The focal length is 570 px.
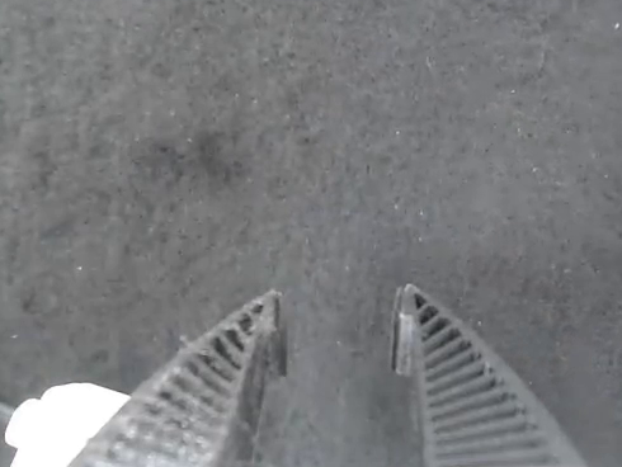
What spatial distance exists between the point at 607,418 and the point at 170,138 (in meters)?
0.14

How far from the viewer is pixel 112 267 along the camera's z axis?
0.17 m

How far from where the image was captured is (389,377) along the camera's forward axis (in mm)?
152

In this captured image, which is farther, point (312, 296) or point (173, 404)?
point (312, 296)

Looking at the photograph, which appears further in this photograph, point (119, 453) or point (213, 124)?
point (213, 124)

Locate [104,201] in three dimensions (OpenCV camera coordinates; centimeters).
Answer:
(-6.0, -0.9, 17.2)

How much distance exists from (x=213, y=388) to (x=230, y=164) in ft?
0.28

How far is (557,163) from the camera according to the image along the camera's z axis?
0.517 ft

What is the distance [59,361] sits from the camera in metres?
0.16

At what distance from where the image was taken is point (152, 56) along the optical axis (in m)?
0.18

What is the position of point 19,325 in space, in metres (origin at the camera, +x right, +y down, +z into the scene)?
(-0.082, 0.026, 0.168)

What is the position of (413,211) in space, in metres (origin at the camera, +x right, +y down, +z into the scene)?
(0.029, -0.006, 0.160)

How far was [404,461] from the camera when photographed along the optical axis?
5.82 inches

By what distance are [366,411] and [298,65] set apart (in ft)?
0.33

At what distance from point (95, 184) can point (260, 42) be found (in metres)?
0.07

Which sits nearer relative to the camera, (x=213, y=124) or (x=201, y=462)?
(x=201, y=462)

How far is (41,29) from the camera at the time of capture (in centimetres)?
18.6

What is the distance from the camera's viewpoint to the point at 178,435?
0.09 m

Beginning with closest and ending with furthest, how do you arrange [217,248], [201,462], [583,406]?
[201,462] < [583,406] < [217,248]

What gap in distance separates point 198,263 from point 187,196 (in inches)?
0.80

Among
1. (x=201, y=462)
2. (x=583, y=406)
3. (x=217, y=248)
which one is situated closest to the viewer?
(x=201, y=462)

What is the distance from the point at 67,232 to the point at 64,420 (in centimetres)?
5.4

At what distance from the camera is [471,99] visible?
16.4 cm
